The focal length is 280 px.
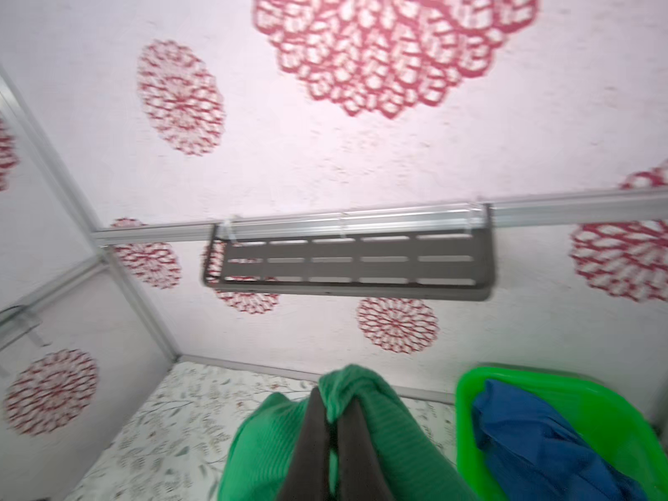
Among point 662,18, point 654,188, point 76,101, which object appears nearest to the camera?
point 662,18

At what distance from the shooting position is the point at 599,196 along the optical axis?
358 mm

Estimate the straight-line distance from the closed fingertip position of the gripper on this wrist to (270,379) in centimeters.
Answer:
73.5

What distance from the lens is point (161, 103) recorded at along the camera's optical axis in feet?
1.577

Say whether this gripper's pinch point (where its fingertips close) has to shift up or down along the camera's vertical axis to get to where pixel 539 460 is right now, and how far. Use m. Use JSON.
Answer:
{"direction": "down", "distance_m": 0.271}

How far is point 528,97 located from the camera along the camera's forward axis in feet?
1.087

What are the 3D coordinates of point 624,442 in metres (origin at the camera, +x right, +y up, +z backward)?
(0.452, -0.279, -0.440)

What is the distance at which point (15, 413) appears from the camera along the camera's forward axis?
1.969ft

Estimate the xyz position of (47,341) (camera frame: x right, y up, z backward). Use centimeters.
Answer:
(-65.9, -19.5, -64.7)

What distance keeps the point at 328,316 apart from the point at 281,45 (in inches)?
19.27

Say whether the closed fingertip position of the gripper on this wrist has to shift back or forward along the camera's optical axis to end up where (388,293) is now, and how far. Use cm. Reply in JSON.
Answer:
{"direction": "forward", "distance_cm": 33.3}

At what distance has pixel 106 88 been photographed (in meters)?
0.498

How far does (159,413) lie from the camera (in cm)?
74.7

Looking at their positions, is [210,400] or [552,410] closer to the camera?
[552,410]

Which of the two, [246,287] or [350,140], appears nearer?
[350,140]

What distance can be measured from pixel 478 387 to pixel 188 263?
688 mm

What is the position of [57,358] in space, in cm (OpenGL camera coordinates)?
(-65.2, -23.8, -66.6)

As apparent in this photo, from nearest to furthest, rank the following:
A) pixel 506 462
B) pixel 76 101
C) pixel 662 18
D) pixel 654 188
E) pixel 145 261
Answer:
pixel 662 18
pixel 654 188
pixel 506 462
pixel 76 101
pixel 145 261

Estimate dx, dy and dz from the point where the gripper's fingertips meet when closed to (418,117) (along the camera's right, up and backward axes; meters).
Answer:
(0.116, 0.218, -0.281)

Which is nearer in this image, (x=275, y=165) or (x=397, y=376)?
(x=275, y=165)

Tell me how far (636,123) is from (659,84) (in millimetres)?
37

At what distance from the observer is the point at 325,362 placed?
0.737m

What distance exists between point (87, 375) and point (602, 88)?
3.673 ft

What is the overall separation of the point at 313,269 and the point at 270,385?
41.8 cm

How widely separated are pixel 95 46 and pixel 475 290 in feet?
2.303

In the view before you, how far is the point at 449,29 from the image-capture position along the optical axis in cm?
31.9

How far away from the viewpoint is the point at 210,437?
2.173ft
